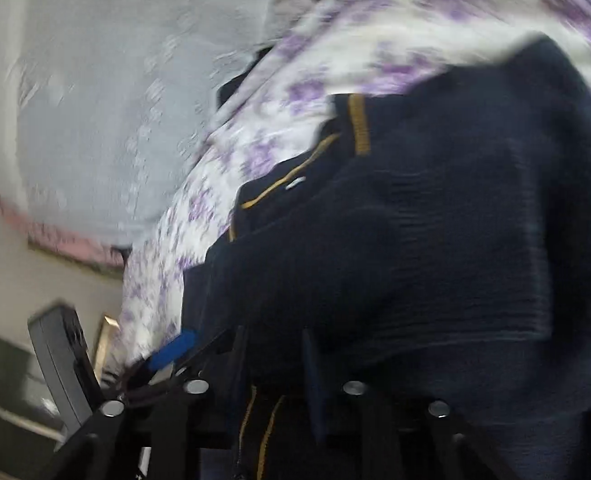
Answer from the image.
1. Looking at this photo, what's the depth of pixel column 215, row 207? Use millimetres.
361mm.
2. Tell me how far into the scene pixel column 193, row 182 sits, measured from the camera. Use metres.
0.445m.
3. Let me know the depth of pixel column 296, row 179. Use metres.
0.210m.
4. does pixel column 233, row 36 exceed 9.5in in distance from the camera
Yes.
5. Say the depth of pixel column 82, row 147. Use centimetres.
56.4cm.
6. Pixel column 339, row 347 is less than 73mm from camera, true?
No.
